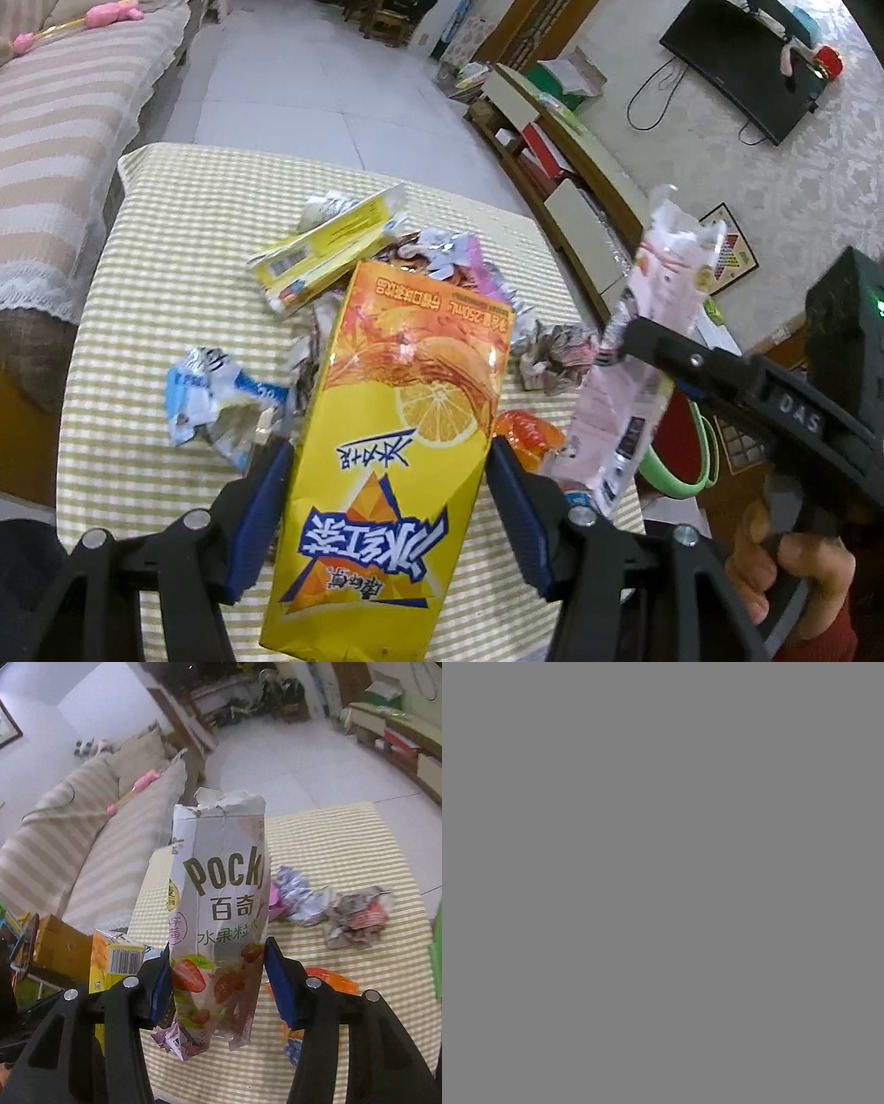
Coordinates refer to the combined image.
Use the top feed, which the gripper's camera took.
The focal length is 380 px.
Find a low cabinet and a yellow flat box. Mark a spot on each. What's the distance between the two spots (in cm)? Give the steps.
Low cabinet: at (572, 147), depth: about 125.2 cm
Yellow flat box: at (327, 245), depth: about 27.7 cm
Difference across the image: about 107.6 cm
Depth difference = 125.2 - 27.7 = 97.5 cm
Straight-line distance = sqrt(difference across the image^2 + depth difference^2) = sqrt(107.6^2 + 97.5^2) = 145.2 cm
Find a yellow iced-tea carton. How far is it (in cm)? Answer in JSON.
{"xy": [394, 405], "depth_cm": 10.3}
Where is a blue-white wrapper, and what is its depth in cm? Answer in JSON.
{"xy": [216, 398], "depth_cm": 19.2}
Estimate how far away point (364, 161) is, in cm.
120.5
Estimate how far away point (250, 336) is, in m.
0.267
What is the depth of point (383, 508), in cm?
9.5
